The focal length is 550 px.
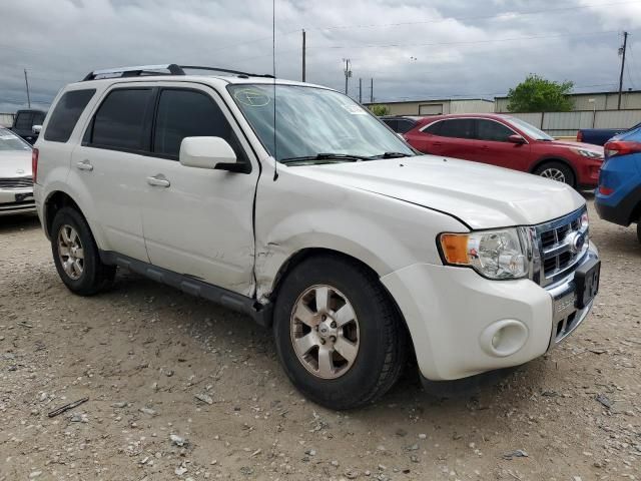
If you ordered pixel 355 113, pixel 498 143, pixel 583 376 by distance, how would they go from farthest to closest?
pixel 498 143
pixel 355 113
pixel 583 376

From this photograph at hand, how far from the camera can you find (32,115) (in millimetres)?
16938

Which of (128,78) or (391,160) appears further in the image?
(128,78)

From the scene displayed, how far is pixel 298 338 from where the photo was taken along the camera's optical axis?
117 inches

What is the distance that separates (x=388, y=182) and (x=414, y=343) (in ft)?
2.65

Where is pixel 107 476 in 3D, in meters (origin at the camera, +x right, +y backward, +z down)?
(-0.94, -2.44, 1.05)

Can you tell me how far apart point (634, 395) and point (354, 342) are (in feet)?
5.48

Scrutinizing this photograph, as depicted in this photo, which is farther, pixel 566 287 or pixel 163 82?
pixel 163 82

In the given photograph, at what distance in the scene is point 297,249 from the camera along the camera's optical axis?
287 centimetres

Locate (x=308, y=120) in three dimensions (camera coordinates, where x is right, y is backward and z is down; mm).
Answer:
(-74, -3506, -764)

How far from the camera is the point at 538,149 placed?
988 cm

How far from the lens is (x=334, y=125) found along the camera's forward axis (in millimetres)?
3635

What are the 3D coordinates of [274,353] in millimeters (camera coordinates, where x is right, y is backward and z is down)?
(-302, -3637, 746)

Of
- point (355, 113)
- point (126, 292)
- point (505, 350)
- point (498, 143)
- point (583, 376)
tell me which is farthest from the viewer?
point (498, 143)

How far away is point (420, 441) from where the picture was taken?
106 inches

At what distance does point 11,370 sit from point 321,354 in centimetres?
202

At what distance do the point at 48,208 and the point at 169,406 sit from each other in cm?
268

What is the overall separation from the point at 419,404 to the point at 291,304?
2.95 ft

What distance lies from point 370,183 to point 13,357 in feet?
8.63

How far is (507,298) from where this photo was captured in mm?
2344

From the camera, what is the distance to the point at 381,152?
365 centimetres

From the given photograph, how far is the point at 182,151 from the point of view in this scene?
9.90ft

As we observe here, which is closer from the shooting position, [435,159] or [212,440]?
[212,440]
